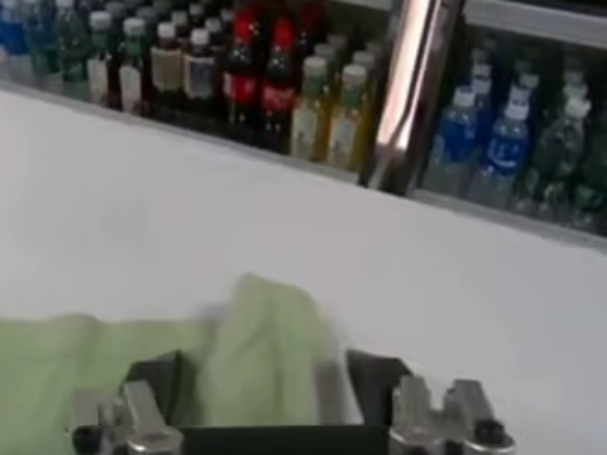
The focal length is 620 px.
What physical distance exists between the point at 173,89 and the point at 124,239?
36.55 inches

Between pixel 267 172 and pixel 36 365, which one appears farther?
pixel 267 172

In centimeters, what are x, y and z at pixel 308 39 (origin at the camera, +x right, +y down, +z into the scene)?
(0.6, -33.9, 112.1)

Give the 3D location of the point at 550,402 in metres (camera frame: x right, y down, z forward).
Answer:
(0.094, 0.067, 0.242)

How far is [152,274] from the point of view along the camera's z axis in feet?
0.896

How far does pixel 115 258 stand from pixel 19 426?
0.094 meters

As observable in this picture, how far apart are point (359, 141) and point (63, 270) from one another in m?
0.866

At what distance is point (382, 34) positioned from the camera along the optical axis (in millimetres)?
1175

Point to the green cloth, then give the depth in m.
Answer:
[256, 326], 0.252 m

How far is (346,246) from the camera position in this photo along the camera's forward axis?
303 mm

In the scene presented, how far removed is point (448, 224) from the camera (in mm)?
328

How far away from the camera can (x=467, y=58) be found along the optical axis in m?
1.141

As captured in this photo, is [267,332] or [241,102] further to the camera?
[241,102]

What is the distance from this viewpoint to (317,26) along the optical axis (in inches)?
45.47

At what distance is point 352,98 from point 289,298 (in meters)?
0.831

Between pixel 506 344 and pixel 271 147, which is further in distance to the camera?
pixel 271 147

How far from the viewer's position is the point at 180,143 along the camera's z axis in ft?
1.193

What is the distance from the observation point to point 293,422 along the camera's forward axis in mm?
222
